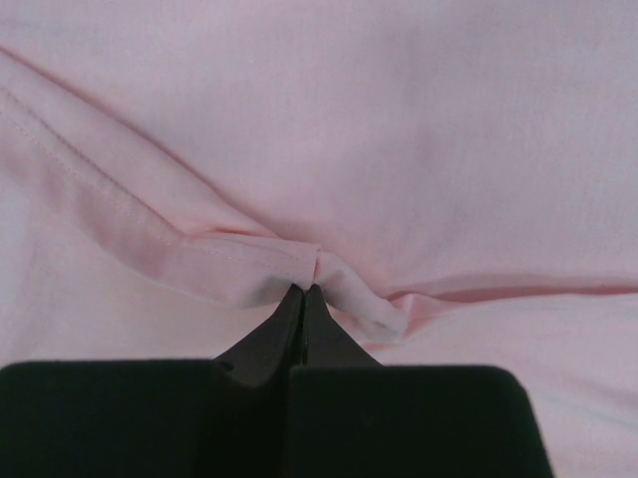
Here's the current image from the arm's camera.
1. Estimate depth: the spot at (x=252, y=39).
0.142 metres.
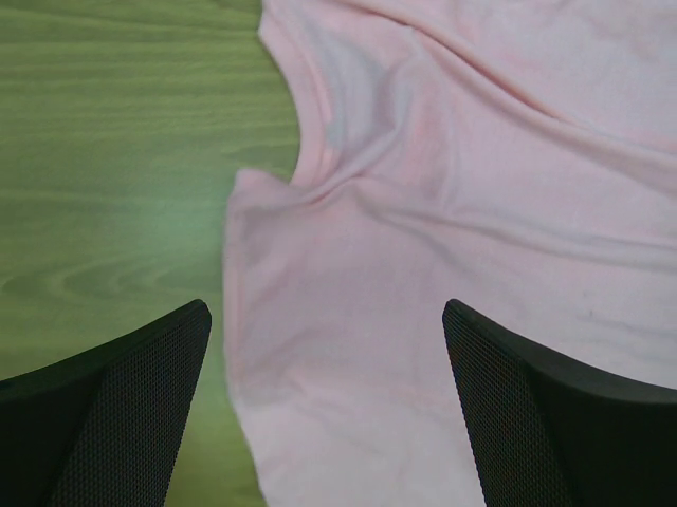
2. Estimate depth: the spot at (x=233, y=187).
0.258 metres.
